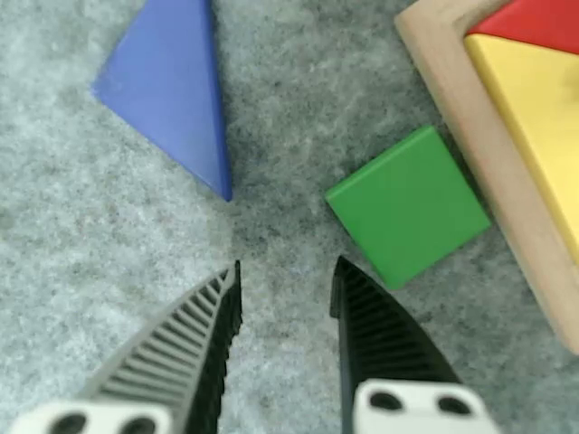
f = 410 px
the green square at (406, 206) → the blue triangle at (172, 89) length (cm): 7.3
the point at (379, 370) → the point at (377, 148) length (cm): 6.7
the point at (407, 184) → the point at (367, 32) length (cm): 4.5
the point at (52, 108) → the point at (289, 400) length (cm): 12.2
